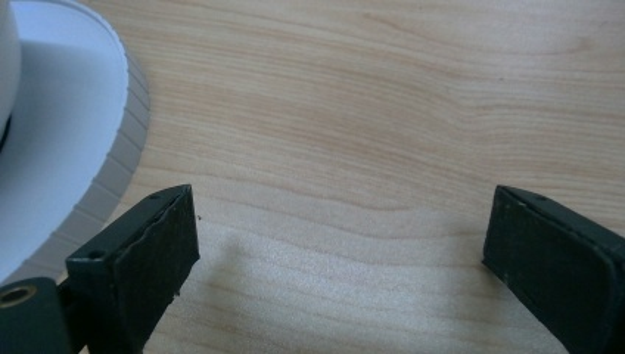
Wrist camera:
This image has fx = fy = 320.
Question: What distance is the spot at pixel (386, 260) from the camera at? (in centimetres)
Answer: That's 10cm.

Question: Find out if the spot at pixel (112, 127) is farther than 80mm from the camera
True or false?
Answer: true

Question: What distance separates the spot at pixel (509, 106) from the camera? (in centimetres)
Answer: 13cm or so.

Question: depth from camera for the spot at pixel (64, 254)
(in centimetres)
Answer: 10cm or so.

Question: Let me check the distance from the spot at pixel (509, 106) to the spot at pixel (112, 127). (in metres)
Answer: It's about 0.15m.

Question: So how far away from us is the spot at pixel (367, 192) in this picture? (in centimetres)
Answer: Its depth is about 11cm.

